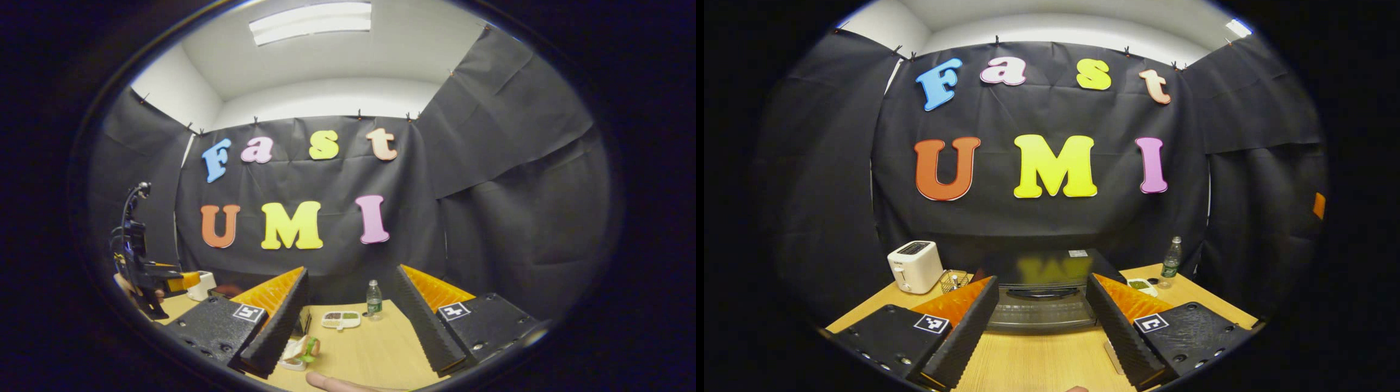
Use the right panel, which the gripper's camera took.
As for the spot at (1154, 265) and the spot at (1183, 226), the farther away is the spot at (1183, 226).
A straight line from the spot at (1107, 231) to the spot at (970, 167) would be 62.7 cm long.
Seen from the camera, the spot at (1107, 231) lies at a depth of 76.4 cm.
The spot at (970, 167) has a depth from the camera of 70.5 cm.
